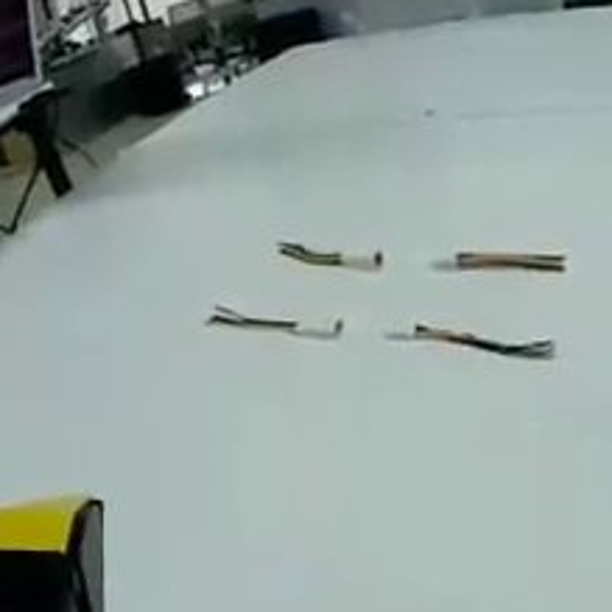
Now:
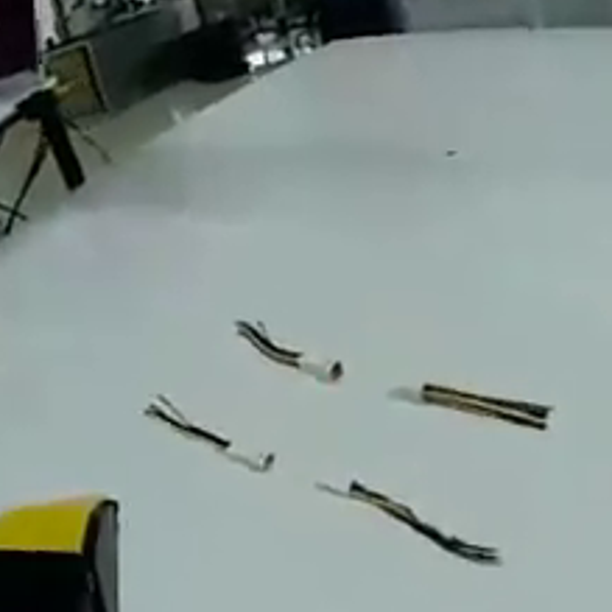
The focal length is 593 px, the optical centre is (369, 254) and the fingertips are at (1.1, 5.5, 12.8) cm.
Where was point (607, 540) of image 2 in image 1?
out of view
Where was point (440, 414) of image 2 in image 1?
[474, 274]
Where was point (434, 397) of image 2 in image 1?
[466, 262]
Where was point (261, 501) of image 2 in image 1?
[336, 357]
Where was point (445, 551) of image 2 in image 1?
[506, 357]
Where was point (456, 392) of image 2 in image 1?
[485, 255]
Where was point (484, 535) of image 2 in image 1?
[537, 336]
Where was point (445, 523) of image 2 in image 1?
[503, 337]
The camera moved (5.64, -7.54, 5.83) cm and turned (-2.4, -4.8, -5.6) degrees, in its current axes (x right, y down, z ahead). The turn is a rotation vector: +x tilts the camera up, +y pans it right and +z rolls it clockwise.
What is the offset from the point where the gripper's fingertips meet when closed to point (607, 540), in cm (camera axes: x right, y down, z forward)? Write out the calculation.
Match in image 1: out of view, so can't triangulate
Estimated depth ≈ 20.5 cm
Right of the camera ≈ 9.6 cm
Down from the camera ≈ 11.6 cm
From the fingertips = (right, down, depth) − fingertips = (9.6, 11.6, 20.5) − (1.1, 5.5, 12.8) = (8.5, 6.1, 7.7) cm
Between the fingers? no
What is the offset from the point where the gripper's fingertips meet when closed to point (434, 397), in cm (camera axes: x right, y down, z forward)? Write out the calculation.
Match in image 1: (466, 262)
Lens distortion: small
With the camera's turn undone = (466, 262) rotated by (2.4, 4.8, 5.6) degrees = (518, 249)
Parallax in y = 249 − 397 = -148 px
Pixels from centre = 249 − 254 = -5 px
Depth = (focal length × move down − pixels from centre × move ahead) ÷ parallax = (593 × (-7.54) − (-5) × 5.83) ÷ (-148) = (-4471.22 − (-29.15)) ÷ (-148) = -4442.07 ÷ (-148) = 30.0 cm
Right of the camera ≈ 3.3 cm
Down from the camera ≈ 7.4 cm
From the fingertips = (right, down, depth) − fingertips = (3.3, 7.4, 30.0) − (1.1, 5.5, 12.8) = (2.2, 1.9, 17.2) cm
Between the fingers? no
